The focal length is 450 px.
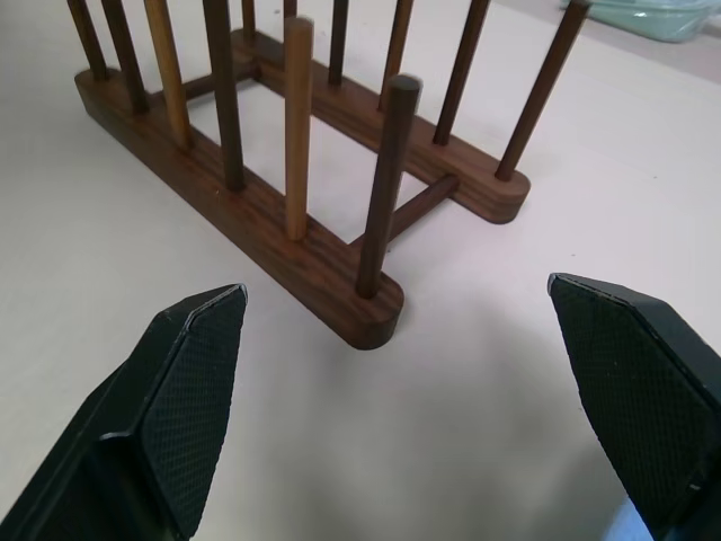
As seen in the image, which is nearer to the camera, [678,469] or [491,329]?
[678,469]

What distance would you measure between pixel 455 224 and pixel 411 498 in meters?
0.119

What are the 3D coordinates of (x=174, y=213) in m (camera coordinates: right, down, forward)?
(-0.078, -0.025, 0.192)

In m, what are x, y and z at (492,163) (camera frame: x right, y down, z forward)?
(0.067, -0.052, 0.215)

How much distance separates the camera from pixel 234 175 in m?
0.181

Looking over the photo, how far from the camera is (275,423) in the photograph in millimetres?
132

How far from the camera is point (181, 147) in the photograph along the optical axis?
20.0cm

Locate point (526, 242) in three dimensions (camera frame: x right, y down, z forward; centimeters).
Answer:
(7.7, -1.3, 19.8)

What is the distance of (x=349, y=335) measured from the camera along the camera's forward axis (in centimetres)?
15.3

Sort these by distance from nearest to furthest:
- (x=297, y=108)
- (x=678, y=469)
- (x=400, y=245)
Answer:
(x=678, y=469) → (x=297, y=108) → (x=400, y=245)

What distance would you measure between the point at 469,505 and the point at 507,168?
0.467 feet

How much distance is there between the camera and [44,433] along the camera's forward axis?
125 mm

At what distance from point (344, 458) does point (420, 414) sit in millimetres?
28

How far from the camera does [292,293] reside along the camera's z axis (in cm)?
16.7

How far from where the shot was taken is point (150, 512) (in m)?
0.063

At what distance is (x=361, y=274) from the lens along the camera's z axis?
148 mm

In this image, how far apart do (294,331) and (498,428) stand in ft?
0.242

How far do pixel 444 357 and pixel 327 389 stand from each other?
0.139 feet

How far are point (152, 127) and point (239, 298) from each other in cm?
15.2

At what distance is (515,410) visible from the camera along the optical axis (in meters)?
0.142

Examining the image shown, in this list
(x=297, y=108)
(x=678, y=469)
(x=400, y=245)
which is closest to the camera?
(x=678, y=469)

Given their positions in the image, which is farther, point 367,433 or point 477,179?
point 477,179
